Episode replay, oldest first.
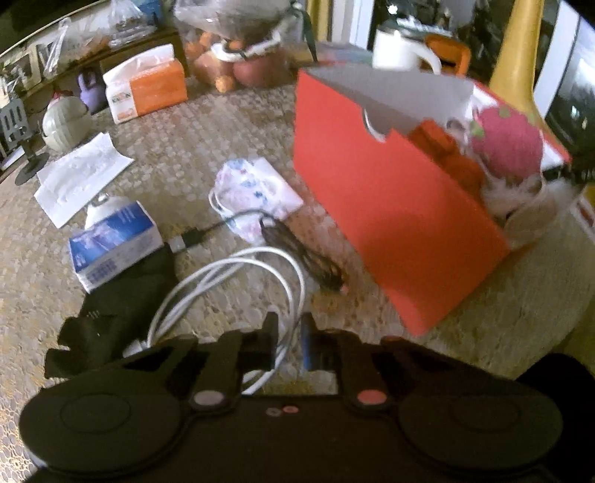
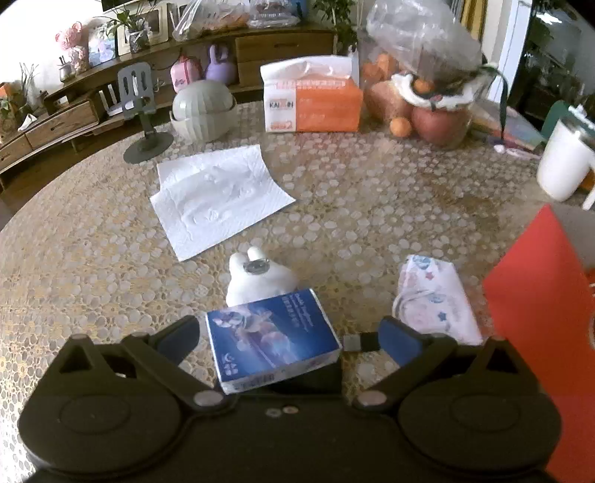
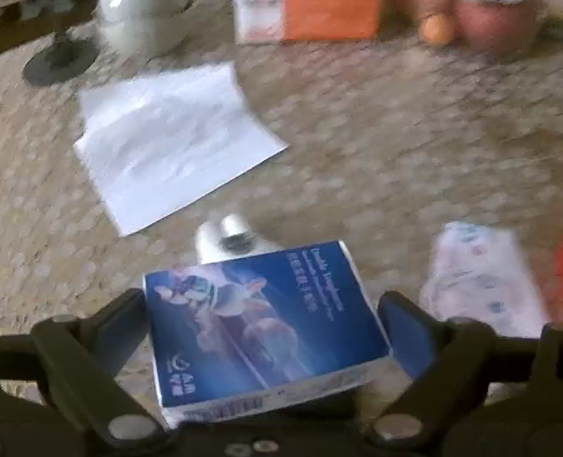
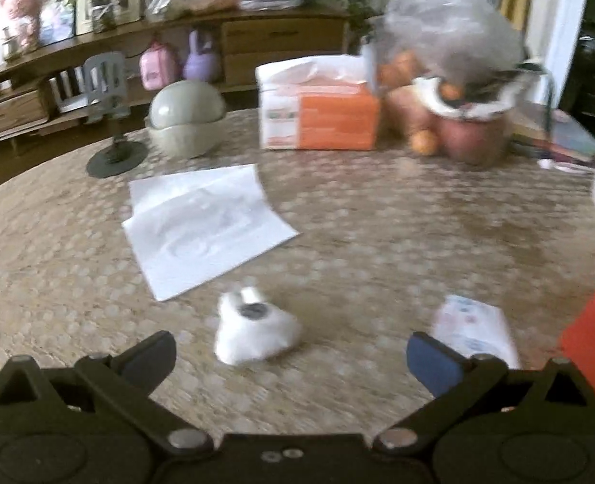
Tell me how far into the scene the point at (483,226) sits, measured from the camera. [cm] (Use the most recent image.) 32.7
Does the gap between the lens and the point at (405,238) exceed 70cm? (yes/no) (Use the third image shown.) no
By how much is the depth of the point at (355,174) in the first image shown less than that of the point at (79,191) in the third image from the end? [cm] 12.1
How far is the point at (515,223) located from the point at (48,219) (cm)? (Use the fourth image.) 50.4
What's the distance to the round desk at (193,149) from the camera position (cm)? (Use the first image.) 30.6
